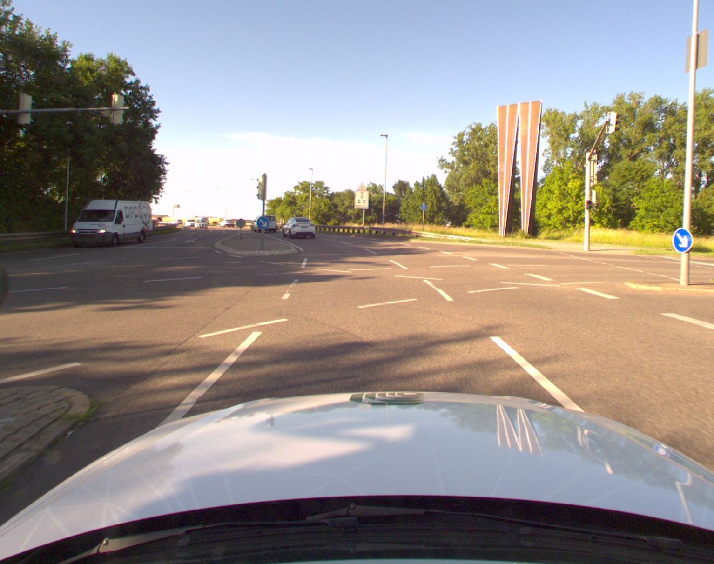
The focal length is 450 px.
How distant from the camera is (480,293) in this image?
32.5 feet

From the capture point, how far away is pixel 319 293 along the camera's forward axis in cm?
993

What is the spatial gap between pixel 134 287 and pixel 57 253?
1286 cm

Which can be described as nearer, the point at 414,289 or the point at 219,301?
the point at 219,301

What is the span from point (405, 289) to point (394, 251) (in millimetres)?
11599

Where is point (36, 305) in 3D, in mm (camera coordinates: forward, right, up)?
(8429, -5653, -356)

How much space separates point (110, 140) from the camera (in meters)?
31.7

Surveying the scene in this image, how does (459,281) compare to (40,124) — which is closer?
(459,281)

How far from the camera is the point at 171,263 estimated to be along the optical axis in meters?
15.7

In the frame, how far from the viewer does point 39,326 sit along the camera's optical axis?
22.3ft

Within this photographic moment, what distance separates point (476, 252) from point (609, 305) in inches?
536

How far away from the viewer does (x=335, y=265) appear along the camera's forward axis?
1579 cm

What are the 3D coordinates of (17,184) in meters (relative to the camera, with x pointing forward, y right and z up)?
(25.84, -18.95, 5.43)

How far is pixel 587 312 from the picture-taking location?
25.4ft

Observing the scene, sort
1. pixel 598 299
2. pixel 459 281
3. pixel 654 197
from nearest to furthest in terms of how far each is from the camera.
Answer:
pixel 598 299 < pixel 459 281 < pixel 654 197

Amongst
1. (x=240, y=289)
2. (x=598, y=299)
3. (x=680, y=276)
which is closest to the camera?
(x=598, y=299)

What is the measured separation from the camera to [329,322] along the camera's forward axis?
724 cm

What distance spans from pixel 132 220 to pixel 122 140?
941cm

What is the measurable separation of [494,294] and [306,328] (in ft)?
15.6

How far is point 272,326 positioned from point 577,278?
29.8ft

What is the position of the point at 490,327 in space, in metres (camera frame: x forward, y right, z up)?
(6.74, 1.99, -0.65)

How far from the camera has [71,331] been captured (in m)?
6.51
